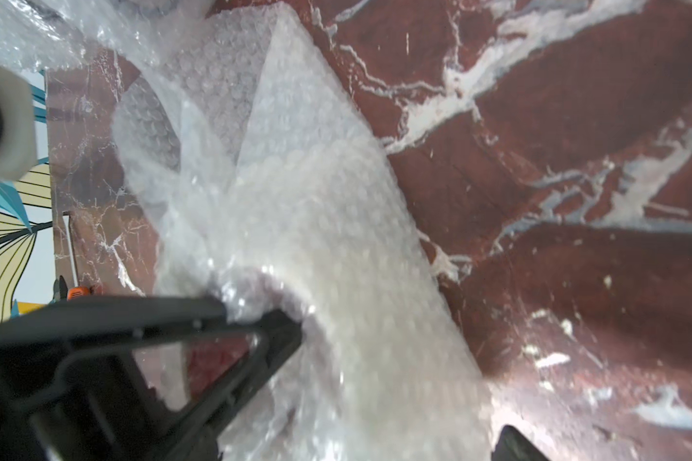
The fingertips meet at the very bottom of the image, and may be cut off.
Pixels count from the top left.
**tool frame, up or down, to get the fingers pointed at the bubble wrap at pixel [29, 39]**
up

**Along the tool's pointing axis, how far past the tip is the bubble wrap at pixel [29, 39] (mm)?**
205 mm

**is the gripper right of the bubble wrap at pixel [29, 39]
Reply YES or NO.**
YES

